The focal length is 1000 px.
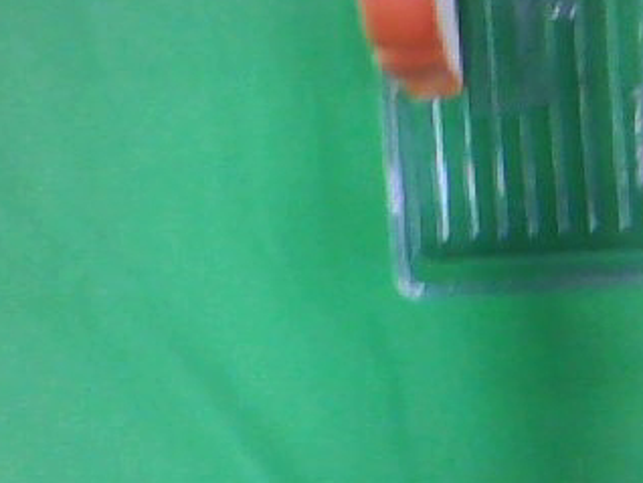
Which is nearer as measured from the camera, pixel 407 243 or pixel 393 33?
pixel 393 33

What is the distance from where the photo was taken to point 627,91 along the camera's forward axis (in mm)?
358

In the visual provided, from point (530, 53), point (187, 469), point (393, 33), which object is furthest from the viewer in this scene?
point (187, 469)

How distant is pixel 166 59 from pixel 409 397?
0.513ft

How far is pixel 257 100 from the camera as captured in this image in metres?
0.37

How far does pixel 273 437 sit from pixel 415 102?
0.14m

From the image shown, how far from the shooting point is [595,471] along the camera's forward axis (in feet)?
1.22

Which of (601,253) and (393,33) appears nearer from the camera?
(393,33)

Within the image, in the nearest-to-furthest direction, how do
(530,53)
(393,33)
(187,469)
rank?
(393,33) < (530,53) < (187,469)

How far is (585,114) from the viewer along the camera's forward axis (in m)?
0.36

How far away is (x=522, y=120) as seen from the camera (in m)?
0.36

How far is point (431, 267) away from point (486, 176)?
3.9 cm

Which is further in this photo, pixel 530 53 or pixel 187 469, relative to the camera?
pixel 187 469

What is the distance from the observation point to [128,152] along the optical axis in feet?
1.24

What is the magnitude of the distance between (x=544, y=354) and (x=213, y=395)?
0.12m

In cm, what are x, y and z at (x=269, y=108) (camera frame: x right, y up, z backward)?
(-1.9, 5.0, -37.2)

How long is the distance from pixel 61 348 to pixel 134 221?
0.06 metres

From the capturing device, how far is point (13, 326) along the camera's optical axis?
389 millimetres

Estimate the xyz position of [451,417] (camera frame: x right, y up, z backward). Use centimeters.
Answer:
(4.9, -6.5, -37.5)

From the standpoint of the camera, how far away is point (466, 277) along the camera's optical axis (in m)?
0.37

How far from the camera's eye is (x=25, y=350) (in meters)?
0.39

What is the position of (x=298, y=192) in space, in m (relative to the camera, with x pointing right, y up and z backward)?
(-0.009, 0.018, -0.374)

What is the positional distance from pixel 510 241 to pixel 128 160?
147 millimetres
